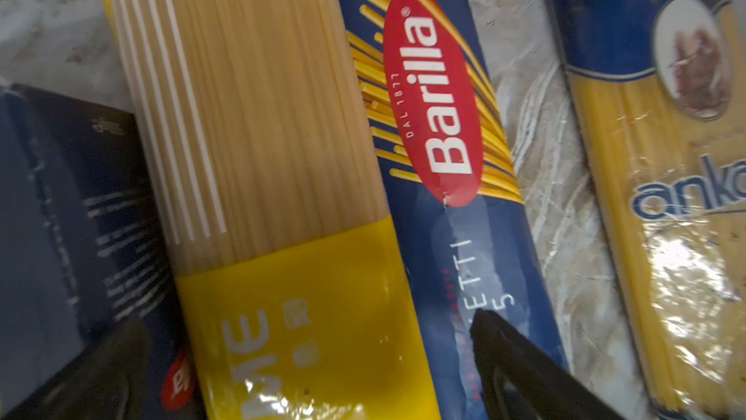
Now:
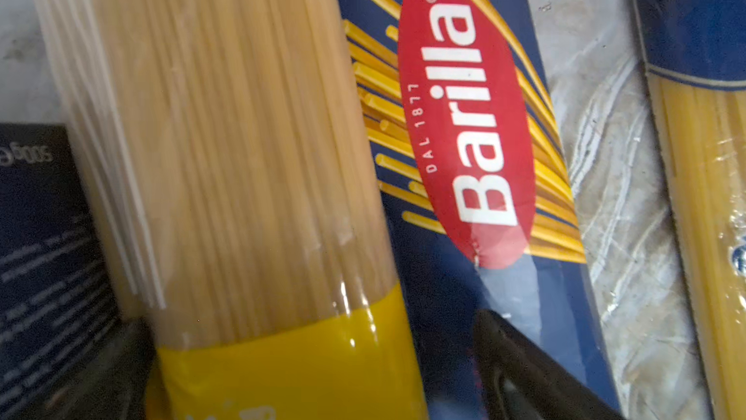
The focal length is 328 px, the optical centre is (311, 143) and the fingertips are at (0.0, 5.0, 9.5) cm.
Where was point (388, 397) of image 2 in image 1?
[389, 292]
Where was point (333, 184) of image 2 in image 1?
[340, 140]
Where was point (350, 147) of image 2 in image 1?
[353, 112]
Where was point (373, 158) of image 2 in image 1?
[368, 125]
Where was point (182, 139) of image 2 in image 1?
[243, 110]
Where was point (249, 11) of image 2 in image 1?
[285, 22]
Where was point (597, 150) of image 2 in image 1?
[534, 130]
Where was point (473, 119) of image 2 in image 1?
[437, 97]
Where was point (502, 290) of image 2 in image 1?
[463, 223]
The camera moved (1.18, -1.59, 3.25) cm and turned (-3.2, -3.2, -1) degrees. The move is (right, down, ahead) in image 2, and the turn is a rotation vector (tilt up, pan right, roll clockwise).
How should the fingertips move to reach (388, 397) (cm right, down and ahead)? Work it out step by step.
Match in image 1: (389, 292)
Lens distortion: small
Corrected for the turn = (389, 292) rotated by (3.2, 3.2, 1) degrees = (404, 274)
Parallax in y = 274 - 397 = -123 px
Pixels from centre = 274 - 143 = 131 px
Depth = (focal length × move down - pixels from centre × move ahead) / parallax = (328 × (-1.59) - 131 × 3.25) / (-123) = (-521.52 - 425.75) / (-123) = -947.27 / (-123) = 7.7 cm
Right of the camera ≈ 1.8 cm
Down from the camera ≈ 5.6 cm
Offset = (right, down, depth) - fingertips = (1.8, 5.6, 7.7) - (0.0, 5.0, 9.5) = (1.8, 0.6, -1.8) cm
Would the fingertips close on that exact spot? yes
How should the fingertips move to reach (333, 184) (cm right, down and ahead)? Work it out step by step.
Match in image 1: (340, 140)
Lens distortion: small
Corrected for the turn = (340, 140) rotated by (3.2, 3.2, 1) degrees = (359, 122)
Parallax in y = 122 - 184 = -62 px
Pixels from centre = 122 - 143 = -21 px
Depth = (focal length × move down - pixels from centre × move ahead) / parallax = (328 × (-1.59) - (-21) × 3.25) / (-62) = (-521.52 - (-68.25)) / (-62) = -453.27 / (-62) = 7.3 cm
Right of the camera = (x - centre x) × depth / focal length = (333 - 311) × 7.3 / 328 = 0.5 cm
Down from the camera = (y - centre y) × depth / focal length = (184 - 143) × 7.3 / 328 = 0.9 cm
Offset = (right, down, depth) - fingertips = (0.5, 0.9, 7.3) - (0.0, 5.0, 9.5) = (0.5, -4.1, -2.2) cm
Would the fingertips close on that exact spot? no
